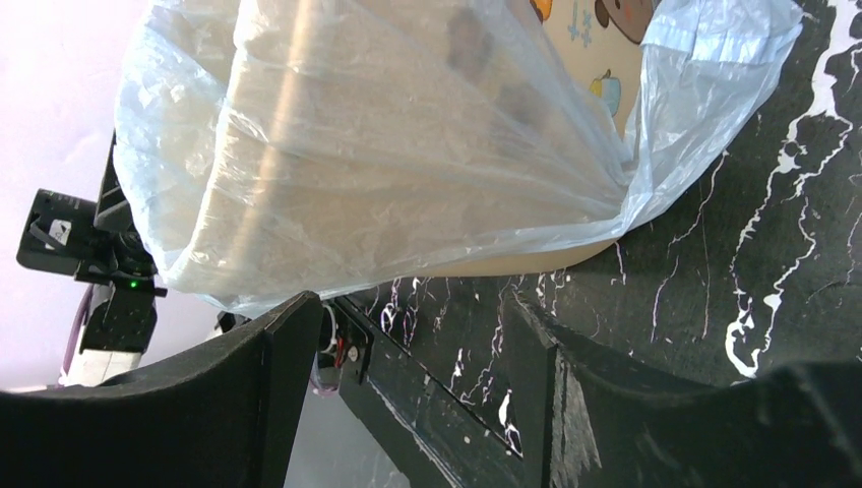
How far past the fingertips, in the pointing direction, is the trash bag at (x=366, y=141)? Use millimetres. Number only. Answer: 27
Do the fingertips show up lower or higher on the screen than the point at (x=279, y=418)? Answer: higher
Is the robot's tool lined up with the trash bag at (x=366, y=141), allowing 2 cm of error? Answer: no
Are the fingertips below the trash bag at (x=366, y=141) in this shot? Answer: yes
